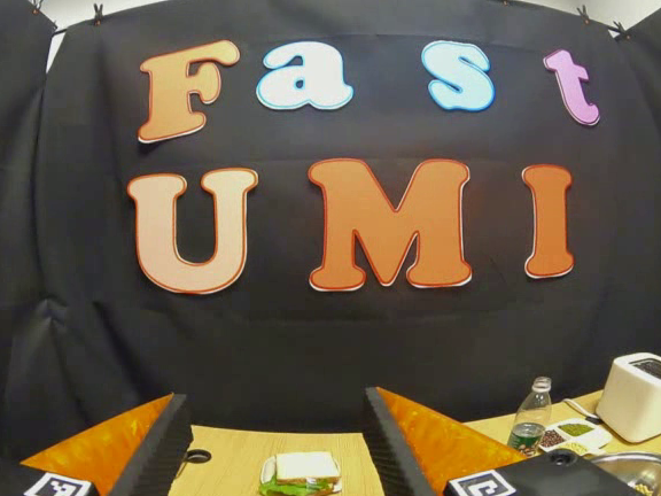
1. What's the depth to the spot at x=62, y=223? Roughly is fine.
785 mm
2. Could you figure out which of the spot at x=368, y=276 and the spot at x=368, y=489 is farther away?
the spot at x=368, y=276
3. Does the gap between the lens and the spot at x=505, y=164 exceed 370 mm?
yes
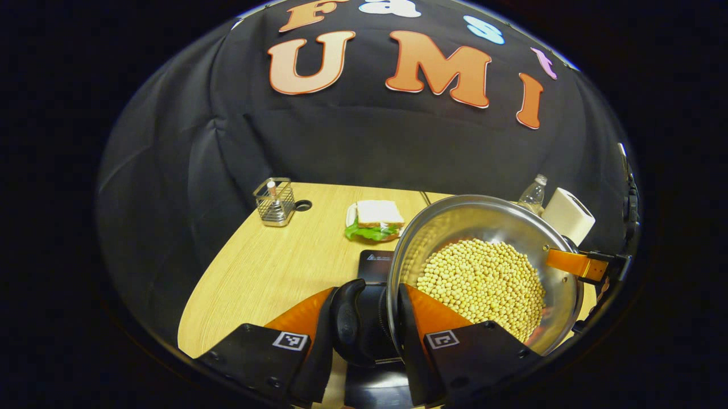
4. What's the depth to the spot at x=431, y=126? Roughly is fine.
503 mm
5. Could you figure out which of the spot at x=398, y=160 and the spot at x=480, y=287 is farther away?
the spot at x=398, y=160
6. Does the gap between the lens and the spot at x=233, y=193 exceed 500 mm?
yes
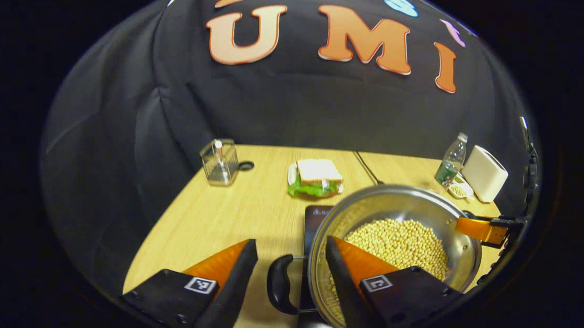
7. What's the depth to the spot at x=247, y=211? Roughly is fine.
322 mm
8. Could you figure out which of the spot at x=167, y=230 and the spot at x=335, y=119 is farther away?
the spot at x=335, y=119
9. Does the gap between the lens and the spot at x=187, y=114 exceed 400 mm?
yes
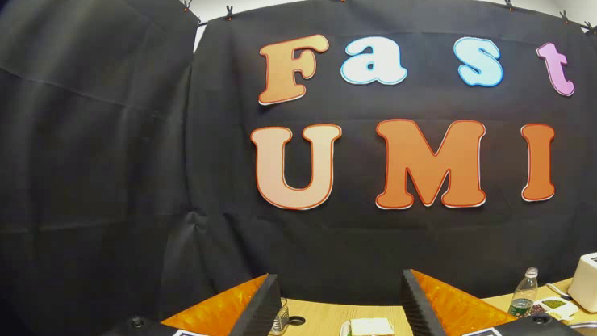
10. What's the depth to the spot at x=401, y=196? Roughly is fine.
738 mm
11. Could you figure out which of the spot at x=470, y=321 and the spot at x=363, y=100 is farther away?
the spot at x=363, y=100
12. Does the gap between the lens and the spot at x=217, y=6 exceed 2100 mm?
no
